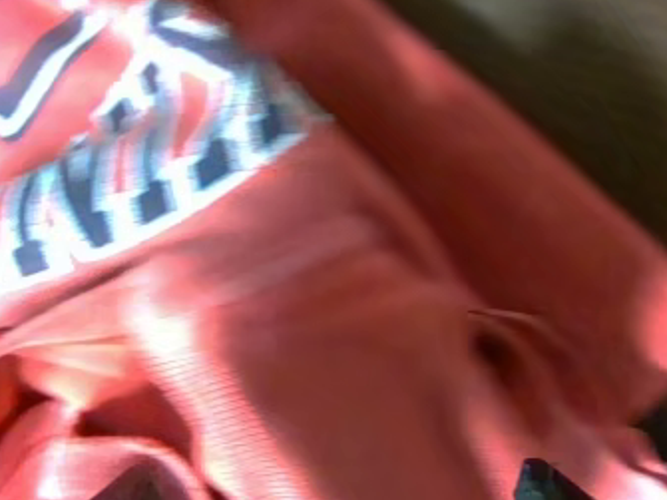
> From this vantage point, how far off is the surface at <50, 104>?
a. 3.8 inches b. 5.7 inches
b. 5.7 inches
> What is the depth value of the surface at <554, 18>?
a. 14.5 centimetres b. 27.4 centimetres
a. 14.5 centimetres
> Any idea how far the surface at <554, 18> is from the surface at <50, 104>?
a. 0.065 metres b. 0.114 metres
b. 0.114 metres
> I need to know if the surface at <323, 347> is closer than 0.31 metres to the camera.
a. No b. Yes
b. Yes
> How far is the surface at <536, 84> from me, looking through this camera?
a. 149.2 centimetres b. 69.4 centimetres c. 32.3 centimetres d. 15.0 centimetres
d. 15.0 centimetres
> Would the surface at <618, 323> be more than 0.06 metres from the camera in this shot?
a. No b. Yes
b. Yes
